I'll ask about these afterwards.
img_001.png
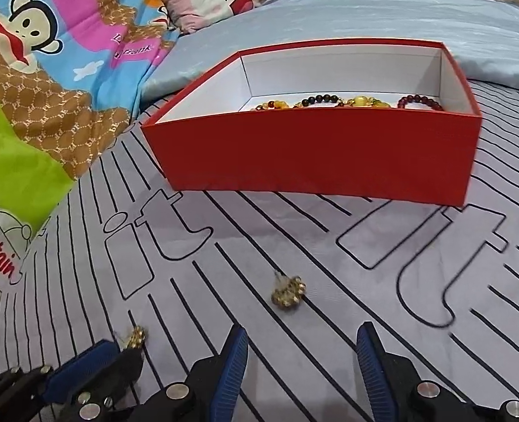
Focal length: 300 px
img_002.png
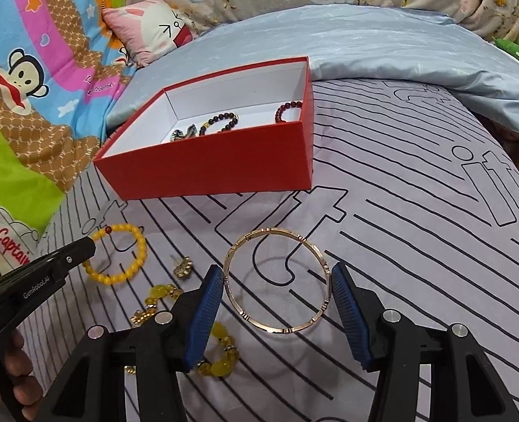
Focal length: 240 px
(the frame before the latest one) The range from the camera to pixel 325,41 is 11.3 inches.
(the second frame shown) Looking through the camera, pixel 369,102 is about 10.7 inches away.
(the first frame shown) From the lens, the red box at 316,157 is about 7.2 inches away.
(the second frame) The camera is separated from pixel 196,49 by 25.5 inches.
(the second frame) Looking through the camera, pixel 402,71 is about 11.5 inches away.
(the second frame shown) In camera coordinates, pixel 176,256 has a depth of 7.7 inches.
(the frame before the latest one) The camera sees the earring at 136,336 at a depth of 6.3 inches.
